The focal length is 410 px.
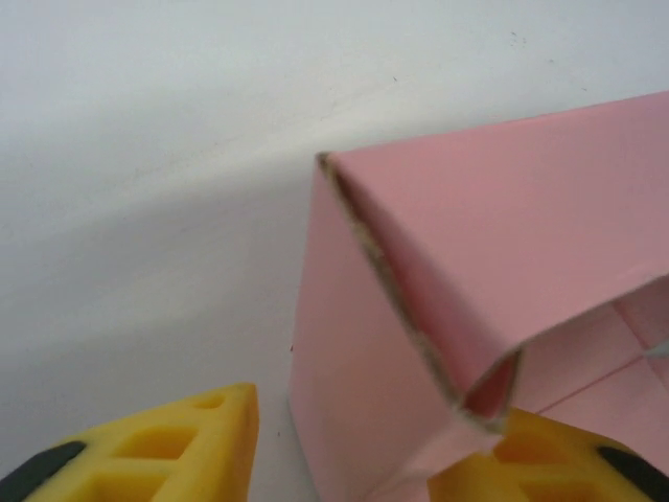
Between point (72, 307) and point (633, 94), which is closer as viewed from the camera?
point (72, 307)

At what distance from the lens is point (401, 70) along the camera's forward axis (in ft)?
0.73

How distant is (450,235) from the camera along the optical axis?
5.4cm

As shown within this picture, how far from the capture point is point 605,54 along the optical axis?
27.2cm

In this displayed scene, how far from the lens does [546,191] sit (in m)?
0.06

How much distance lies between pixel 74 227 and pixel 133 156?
3.7 cm

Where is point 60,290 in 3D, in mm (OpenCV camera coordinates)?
(-91, 13, 137)

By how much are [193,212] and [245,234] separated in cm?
2.2

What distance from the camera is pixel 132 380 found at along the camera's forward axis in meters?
0.13

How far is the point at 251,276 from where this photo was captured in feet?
0.50

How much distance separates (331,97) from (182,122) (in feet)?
0.24

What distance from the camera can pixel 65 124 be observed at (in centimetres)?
16.6

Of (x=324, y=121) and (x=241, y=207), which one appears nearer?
(x=241, y=207)

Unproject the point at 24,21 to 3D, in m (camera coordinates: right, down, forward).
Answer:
(-0.141, -0.105, 0.187)

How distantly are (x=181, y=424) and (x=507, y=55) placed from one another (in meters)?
0.27

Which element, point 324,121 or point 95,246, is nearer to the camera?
point 95,246

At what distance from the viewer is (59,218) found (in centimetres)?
14.8

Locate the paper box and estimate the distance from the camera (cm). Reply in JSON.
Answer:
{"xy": [502, 220], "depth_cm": 5.7}
